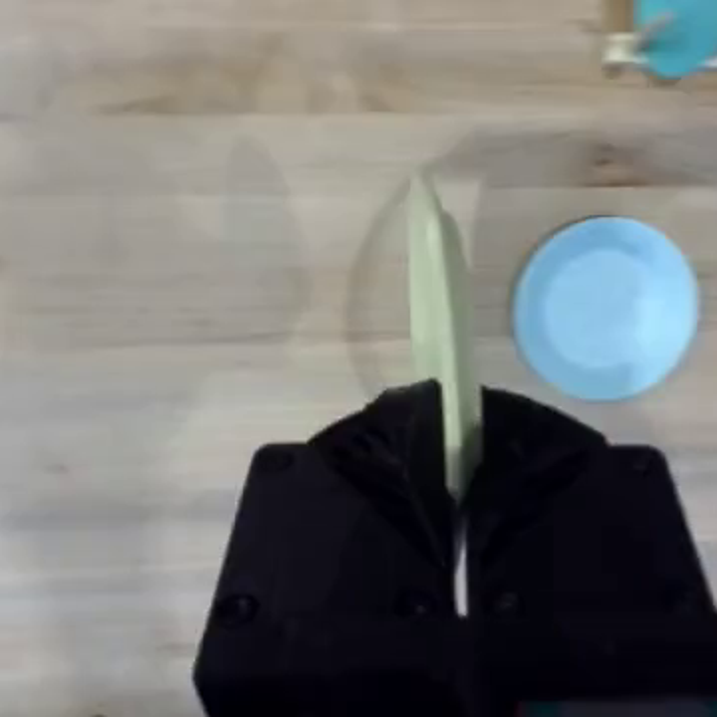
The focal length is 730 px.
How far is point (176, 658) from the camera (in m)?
0.479
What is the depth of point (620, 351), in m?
0.459
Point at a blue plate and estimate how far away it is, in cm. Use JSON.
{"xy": [608, 287], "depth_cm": 45.4}
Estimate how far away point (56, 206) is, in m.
0.431
